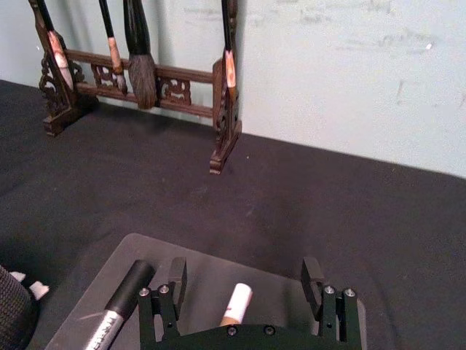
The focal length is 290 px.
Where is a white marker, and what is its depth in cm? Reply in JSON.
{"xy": [234, 305], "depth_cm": 22.2}
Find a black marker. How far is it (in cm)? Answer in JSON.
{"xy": [120, 310], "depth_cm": 21.8}
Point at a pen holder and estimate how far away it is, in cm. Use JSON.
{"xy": [11, 307], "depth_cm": 20.0}
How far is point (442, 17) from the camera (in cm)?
26.7
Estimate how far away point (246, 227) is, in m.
0.296
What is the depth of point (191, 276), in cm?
25.5
